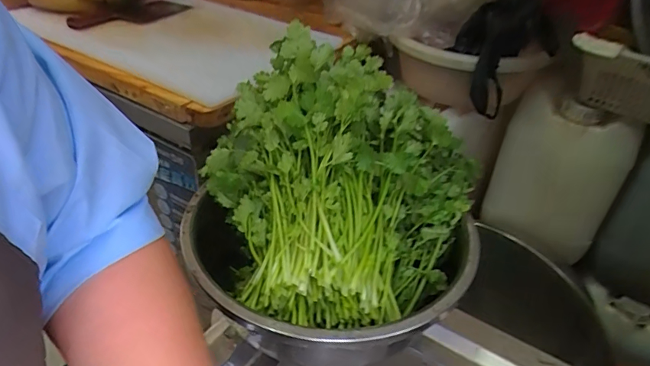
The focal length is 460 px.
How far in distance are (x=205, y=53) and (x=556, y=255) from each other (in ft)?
2.979

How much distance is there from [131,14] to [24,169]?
0.930 metres

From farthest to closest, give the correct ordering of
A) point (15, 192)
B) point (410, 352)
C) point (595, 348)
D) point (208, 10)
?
point (208, 10), point (595, 348), point (410, 352), point (15, 192)

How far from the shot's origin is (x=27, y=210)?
22.2cm

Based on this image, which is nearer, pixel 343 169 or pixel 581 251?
pixel 343 169

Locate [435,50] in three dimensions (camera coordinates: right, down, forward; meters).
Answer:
(0.205, -0.246, 0.847)

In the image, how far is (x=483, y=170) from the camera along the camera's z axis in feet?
3.335

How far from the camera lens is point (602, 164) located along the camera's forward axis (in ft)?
2.861

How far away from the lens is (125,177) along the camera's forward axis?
300 millimetres

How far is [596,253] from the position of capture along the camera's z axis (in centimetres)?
94.1

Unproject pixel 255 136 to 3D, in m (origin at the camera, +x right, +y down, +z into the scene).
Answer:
(-0.068, -0.045, 0.442)

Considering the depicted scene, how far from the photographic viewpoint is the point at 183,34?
108.2 centimetres

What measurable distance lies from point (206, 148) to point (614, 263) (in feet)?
2.755

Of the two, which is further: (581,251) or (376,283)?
(581,251)

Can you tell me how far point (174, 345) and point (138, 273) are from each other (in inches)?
2.12

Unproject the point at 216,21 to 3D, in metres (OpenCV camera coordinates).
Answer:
(-0.261, -0.389, 1.100)

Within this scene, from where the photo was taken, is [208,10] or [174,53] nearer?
[174,53]

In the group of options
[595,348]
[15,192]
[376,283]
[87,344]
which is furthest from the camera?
[595,348]

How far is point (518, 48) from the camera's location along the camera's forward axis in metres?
0.781

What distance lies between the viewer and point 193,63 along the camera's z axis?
3.327 ft

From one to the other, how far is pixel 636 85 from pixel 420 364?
1.877 ft

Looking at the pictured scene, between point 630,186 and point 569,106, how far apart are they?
19.7 centimetres

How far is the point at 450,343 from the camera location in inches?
18.49
